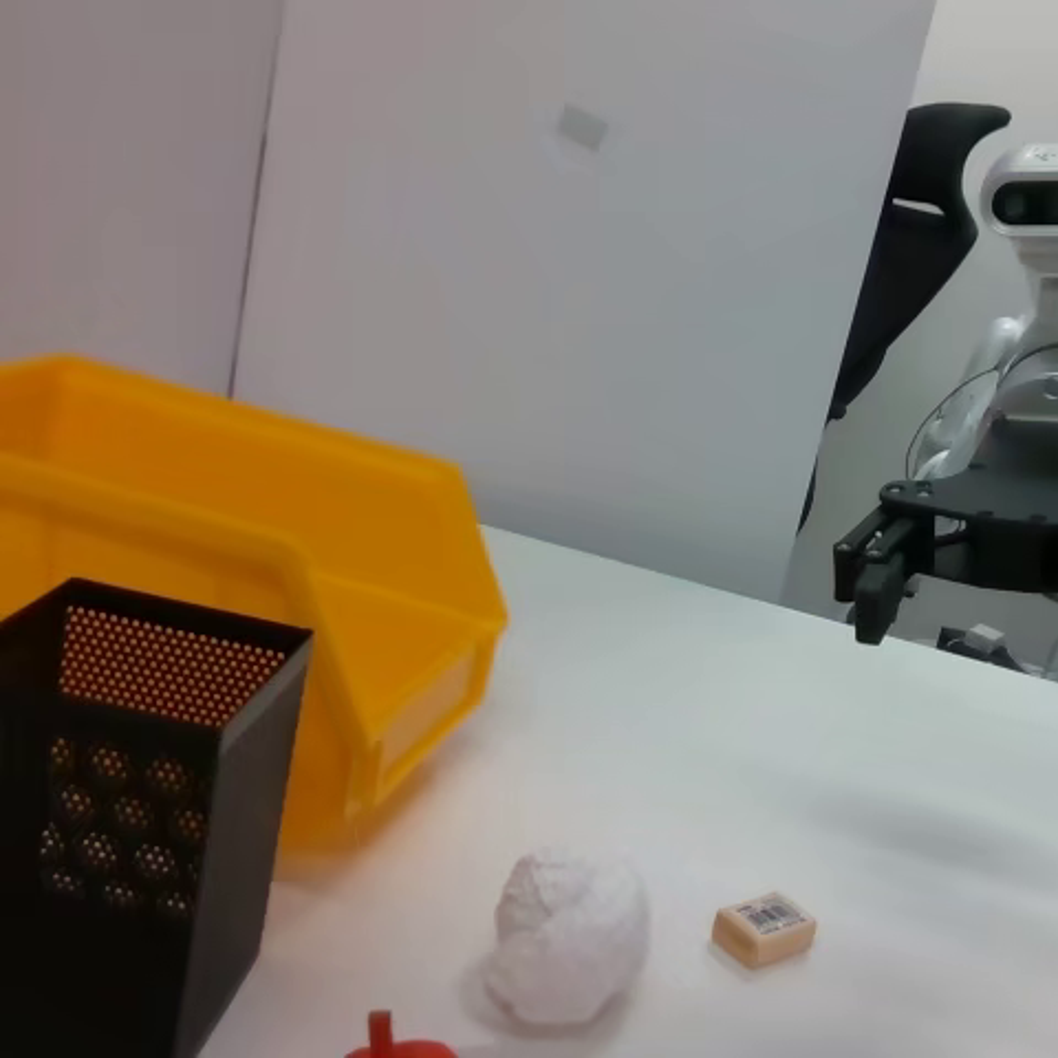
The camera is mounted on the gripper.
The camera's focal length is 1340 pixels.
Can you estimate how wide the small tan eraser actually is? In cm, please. 2.4 cm
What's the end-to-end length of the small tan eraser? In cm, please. 3.5 cm
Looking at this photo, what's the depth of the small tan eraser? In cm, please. 46.9 cm
